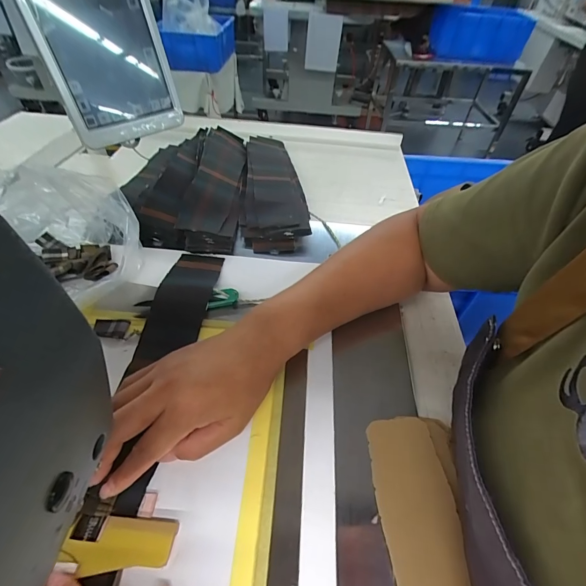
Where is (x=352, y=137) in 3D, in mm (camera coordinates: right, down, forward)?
(121, -316, 691)

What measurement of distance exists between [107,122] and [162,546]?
0.472 m

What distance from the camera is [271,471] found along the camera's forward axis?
0.262 m

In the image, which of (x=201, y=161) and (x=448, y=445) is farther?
(x=201, y=161)

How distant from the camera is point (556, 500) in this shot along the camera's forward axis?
0.552ft

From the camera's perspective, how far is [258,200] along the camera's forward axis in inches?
18.48

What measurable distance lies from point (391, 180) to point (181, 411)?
20.73 inches

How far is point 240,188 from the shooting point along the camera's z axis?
50.9 centimetres

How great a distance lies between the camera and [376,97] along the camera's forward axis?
2.373m

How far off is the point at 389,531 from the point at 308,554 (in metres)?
0.059

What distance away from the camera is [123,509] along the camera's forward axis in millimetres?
240

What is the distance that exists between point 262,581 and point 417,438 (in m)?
0.153

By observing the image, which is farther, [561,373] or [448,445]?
[448,445]

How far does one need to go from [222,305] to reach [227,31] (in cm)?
221.4

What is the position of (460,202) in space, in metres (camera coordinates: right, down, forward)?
(0.151, -0.082, 0.307)

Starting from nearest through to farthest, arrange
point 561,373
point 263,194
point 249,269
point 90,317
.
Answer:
point 561,373 < point 90,317 < point 249,269 < point 263,194

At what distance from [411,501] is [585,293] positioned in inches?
7.19

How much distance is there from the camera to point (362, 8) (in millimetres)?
2010

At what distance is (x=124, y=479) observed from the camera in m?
0.239

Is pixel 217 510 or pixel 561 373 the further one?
pixel 217 510

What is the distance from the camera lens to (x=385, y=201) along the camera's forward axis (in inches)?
21.78

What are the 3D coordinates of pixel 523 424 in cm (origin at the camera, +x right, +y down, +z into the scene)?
(13.3, 7.6, 19.5)

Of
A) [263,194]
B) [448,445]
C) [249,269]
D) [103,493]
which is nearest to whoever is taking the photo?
[103,493]
